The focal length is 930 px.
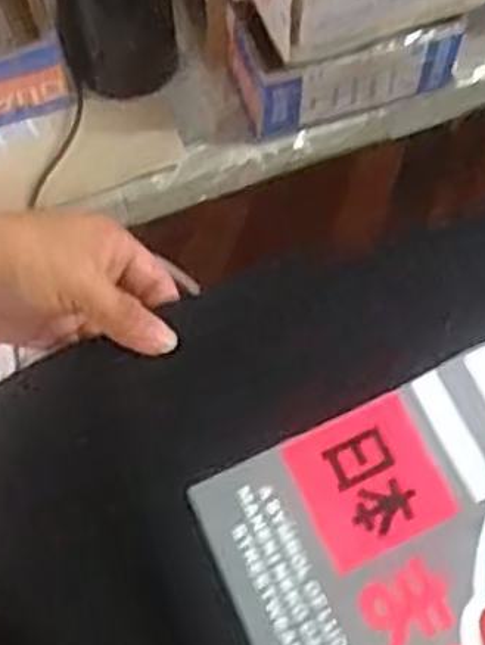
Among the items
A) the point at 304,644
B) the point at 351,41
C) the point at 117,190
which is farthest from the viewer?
the point at 117,190

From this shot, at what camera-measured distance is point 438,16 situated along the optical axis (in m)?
0.62

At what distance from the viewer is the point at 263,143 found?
677 millimetres

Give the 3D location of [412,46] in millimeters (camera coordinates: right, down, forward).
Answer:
(119, -194, 634)

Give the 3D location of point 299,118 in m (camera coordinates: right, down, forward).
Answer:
(0.042, -0.148, 0.663)

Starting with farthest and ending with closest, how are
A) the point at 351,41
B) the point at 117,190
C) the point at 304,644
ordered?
the point at 117,190 > the point at 351,41 > the point at 304,644

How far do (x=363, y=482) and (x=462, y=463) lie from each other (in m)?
0.05

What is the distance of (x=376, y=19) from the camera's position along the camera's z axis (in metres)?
0.59

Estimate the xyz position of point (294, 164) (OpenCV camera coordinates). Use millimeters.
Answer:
(40, -122, 707)

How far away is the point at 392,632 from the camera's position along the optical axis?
1.389 ft

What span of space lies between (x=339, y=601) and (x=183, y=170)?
35.5 cm

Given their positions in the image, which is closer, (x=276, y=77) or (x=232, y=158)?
(x=276, y=77)

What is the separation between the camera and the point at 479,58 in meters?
0.71

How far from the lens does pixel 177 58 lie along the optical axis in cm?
69.5

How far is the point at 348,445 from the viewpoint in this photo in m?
0.46

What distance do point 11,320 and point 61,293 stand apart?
3.0cm

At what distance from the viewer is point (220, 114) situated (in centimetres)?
68.4

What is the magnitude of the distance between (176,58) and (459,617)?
0.46 meters

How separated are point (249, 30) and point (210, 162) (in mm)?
100

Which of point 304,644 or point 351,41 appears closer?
point 304,644

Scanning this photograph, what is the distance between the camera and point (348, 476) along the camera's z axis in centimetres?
45.2

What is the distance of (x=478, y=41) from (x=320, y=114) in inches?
6.13

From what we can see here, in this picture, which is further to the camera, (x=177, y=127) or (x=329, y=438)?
(x=177, y=127)
